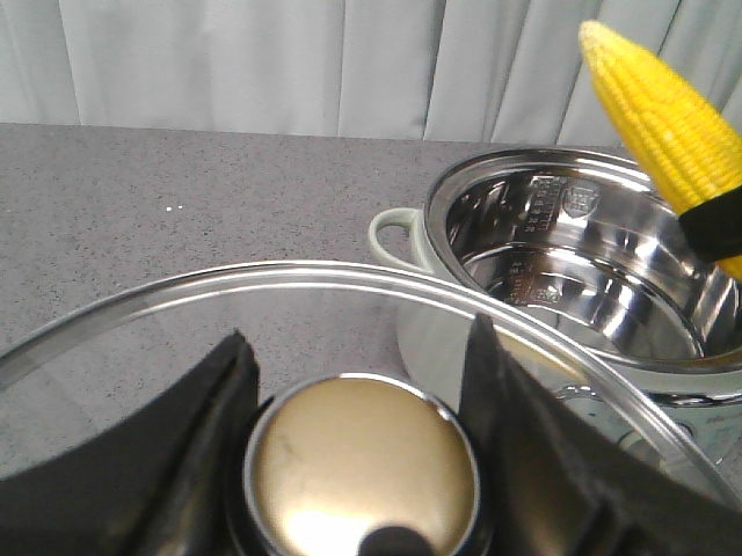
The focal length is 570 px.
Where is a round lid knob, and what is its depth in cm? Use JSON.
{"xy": [356, 454], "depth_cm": 9.5}
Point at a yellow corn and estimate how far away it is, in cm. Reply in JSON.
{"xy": [676, 133], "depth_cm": 23.2}
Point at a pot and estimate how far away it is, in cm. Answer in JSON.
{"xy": [565, 234], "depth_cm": 48.1}
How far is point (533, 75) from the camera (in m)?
0.73
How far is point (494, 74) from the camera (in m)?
0.72
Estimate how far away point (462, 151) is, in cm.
75.5
